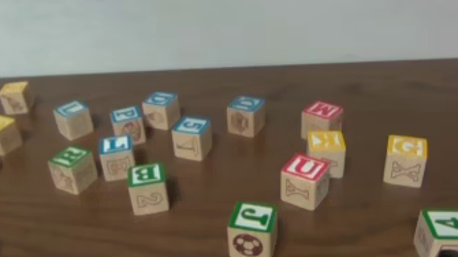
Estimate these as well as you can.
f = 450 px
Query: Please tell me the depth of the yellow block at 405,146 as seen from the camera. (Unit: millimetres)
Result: Close to 369mm.
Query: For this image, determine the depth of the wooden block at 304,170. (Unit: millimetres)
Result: Depth: 354mm.
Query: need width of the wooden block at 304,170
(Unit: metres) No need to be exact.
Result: I'd put it at 0.04m.
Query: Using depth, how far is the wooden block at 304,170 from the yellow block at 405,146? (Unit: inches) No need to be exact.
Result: 4in or so.
